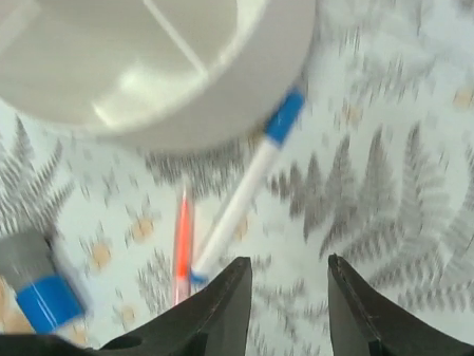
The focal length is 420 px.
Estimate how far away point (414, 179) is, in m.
0.221
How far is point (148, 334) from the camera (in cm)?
8.0
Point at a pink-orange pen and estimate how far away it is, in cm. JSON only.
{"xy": [185, 213], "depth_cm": 24.4}
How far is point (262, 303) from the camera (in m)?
0.239
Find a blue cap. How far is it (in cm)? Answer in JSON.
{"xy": [46, 302], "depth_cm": 24.3}
